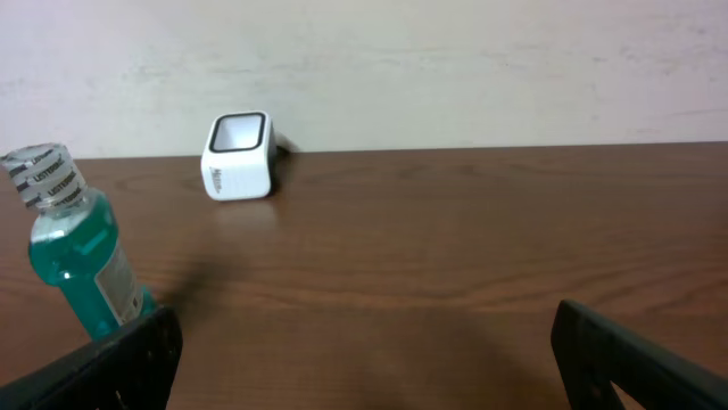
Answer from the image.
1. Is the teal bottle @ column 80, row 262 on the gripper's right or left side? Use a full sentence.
From the hand's current position, the teal bottle @ column 80, row 262 is to the left.
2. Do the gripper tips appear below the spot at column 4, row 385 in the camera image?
No.
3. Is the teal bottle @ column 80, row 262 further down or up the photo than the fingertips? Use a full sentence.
In the photo, the teal bottle @ column 80, row 262 appears further up.
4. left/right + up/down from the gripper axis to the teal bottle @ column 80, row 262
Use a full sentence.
In the gripper's frame, pointing the fingers straight at the teal bottle @ column 80, row 262 calls for a shift of 0.195 m to the left and 0.071 m down.
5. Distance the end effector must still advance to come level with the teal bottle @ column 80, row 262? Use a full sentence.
In the pointing direction, the distance still to close between the jaws and the teal bottle @ column 80, row 262 is 0.140 m.
